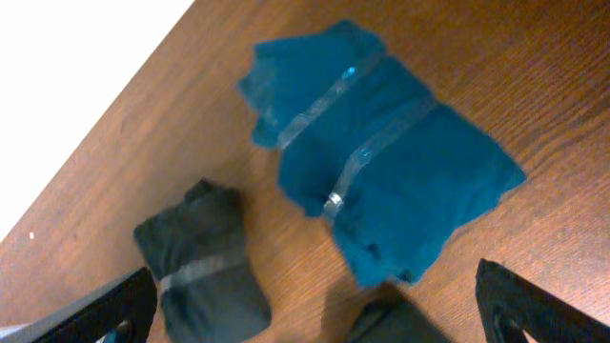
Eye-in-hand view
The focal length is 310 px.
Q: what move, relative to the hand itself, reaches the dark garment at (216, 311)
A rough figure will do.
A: 79 millimeters to the left; 164 millimeters down; 131 millimeters forward
